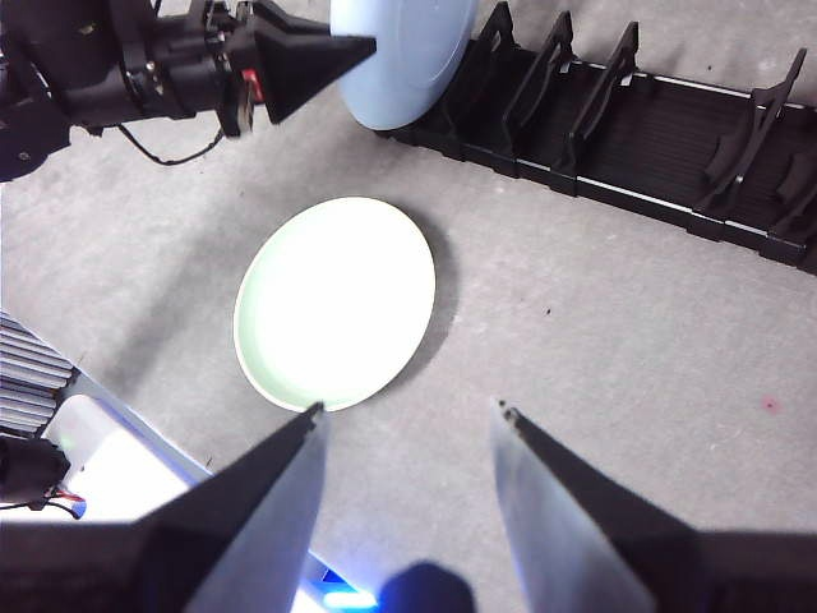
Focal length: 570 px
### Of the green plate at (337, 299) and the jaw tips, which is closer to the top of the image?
the green plate at (337, 299)

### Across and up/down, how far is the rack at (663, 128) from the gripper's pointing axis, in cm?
19.5 to the right / 3.7 up

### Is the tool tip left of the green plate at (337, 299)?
no

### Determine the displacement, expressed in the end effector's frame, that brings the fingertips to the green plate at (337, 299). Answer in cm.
7.4 to the left / 11.6 down / 38.2 forward

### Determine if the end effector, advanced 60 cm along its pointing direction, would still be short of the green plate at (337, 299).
no

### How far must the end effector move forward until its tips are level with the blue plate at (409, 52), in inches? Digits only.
12.9

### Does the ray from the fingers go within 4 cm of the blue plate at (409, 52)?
no

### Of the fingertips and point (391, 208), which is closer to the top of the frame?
point (391, 208)

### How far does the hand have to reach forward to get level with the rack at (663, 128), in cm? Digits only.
36.3

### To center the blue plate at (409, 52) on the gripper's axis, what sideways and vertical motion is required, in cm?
0.6 to the left / 9.1 up

